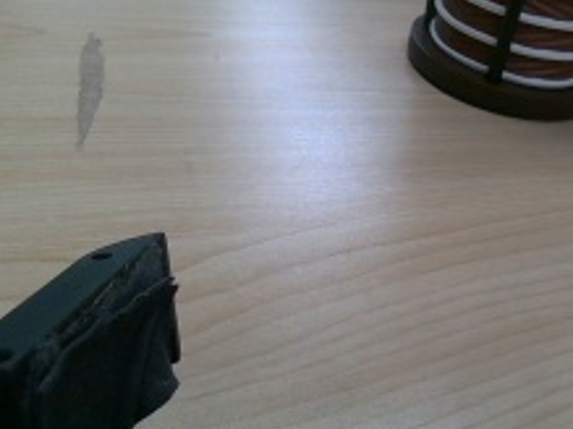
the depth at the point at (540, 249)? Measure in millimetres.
That's 185 mm.
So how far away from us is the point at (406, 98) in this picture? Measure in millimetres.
262 mm or so.
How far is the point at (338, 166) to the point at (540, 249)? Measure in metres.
roughly 0.08 m
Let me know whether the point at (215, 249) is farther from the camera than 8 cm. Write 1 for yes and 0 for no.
1
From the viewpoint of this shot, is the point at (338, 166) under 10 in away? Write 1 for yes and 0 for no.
1
